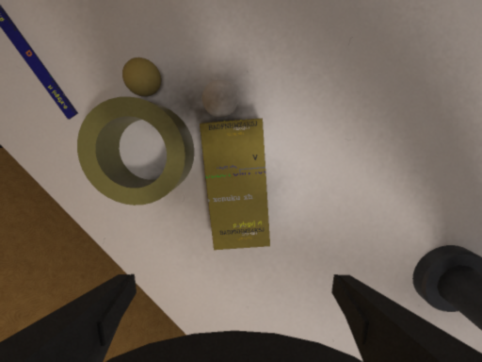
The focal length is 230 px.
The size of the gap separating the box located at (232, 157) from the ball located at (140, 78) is 63 mm.
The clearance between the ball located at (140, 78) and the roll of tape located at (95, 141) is 5 mm.
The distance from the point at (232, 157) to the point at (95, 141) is 145 mm.
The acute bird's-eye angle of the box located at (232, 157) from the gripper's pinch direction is 85°.
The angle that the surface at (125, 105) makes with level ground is 0°.
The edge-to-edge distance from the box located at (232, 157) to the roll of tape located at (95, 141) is 17 mm.
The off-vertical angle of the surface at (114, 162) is 0°.
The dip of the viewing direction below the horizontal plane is 78°.
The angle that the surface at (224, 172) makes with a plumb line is 90°.
